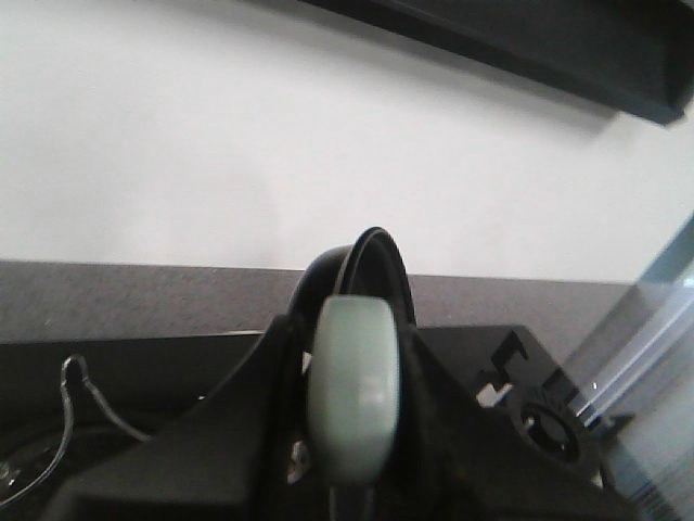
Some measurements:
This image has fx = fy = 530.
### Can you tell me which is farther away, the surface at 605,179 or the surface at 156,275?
The surface at 605,179.

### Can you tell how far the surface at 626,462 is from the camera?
About 627 mm.

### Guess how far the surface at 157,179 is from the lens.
About 481 mm.

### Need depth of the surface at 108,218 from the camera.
About 488 mm.

